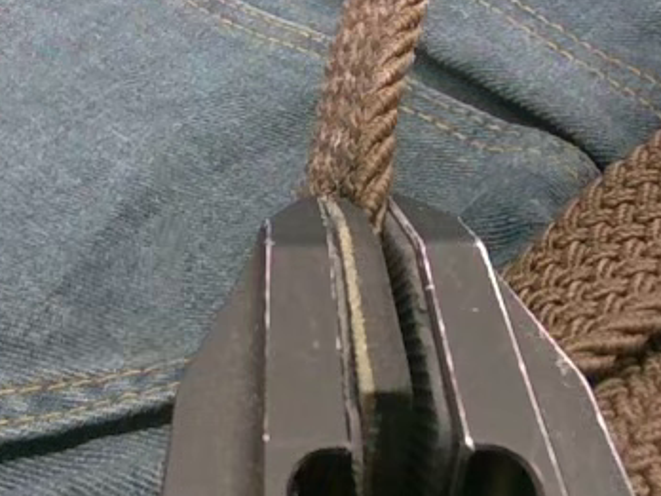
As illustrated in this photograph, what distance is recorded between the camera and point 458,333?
6.6cm

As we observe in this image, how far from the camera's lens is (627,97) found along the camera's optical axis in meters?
0.167

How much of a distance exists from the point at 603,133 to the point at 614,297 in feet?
0.241

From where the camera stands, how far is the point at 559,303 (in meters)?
0.099

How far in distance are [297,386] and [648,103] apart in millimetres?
135

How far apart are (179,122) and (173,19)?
4.4 cm

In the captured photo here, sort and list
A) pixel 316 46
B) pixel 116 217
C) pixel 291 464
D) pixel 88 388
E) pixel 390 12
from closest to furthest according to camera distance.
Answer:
pixel 291 464 → pixel 390 12 → pixel 88 388 → pixel 116 217 → pixel 316 46

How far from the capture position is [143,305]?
5.67 inches

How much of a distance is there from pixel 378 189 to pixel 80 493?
0.070 meters

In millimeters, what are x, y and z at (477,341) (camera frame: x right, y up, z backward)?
(13, -8, -65)

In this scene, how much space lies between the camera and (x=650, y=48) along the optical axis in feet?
0.577

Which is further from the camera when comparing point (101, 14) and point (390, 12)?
point (101, 14)

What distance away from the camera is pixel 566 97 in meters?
0.169

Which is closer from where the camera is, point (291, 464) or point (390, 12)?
point (291, 464)

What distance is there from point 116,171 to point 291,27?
6.5 cm

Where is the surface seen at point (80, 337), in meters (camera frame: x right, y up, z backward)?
(-0.047, -0.017, -0.139)

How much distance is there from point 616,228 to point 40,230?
11.4 cm

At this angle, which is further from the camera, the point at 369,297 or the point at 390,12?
the point at 390,12

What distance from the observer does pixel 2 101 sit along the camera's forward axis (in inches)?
7.42

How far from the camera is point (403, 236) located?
0.079 meters

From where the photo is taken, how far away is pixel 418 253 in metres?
0.074

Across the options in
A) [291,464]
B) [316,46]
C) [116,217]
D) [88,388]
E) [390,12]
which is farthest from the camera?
[316,46]

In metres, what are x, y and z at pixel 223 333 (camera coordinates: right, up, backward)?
(-0.010, -0.007, -0.066)
